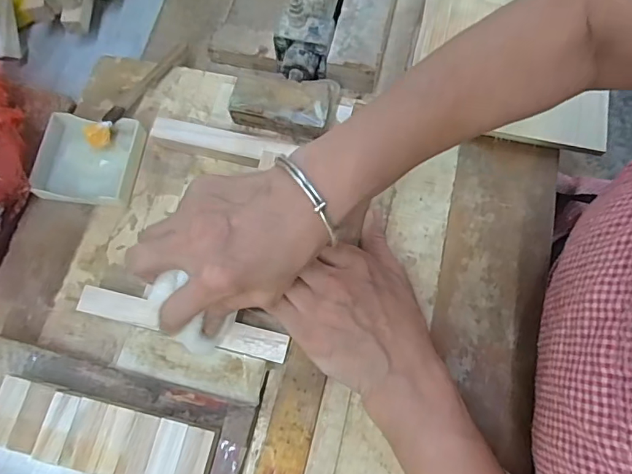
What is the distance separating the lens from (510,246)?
1.229 ft

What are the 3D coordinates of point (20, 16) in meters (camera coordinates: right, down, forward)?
(-0.304, -0.227, 0.474)

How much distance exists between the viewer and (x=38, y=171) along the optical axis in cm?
36.8

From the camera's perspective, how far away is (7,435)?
0.28 meters

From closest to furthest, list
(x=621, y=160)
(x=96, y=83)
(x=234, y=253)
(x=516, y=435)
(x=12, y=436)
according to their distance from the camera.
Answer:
(x=234, y=253) < (x=12, y=436) < (x=516, y=435) < (x=96, y=83) < (x=621, y=160)

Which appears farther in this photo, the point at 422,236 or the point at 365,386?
the point at 422,236

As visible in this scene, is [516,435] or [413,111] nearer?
[413,111]

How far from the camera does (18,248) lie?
0.36m

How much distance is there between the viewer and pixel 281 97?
0.37 metres

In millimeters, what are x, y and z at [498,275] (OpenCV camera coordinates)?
(145, 31, 366)

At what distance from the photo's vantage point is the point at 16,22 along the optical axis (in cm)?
47.0

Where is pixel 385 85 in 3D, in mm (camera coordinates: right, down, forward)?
(62, -134, 408)

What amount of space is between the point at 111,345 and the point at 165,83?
0.23 metres

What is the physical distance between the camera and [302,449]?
0.957ft

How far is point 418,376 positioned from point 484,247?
0.14 meters

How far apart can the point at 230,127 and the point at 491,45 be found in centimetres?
21.3

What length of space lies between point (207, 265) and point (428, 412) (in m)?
0.15

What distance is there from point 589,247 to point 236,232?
0.608 ft

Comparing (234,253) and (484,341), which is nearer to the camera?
(234,253)

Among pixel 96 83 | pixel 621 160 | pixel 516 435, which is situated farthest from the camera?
pixel 621 160

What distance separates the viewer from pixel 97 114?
0.40m

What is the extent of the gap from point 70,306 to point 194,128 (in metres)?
0.17

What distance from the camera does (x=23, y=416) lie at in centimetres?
28.3
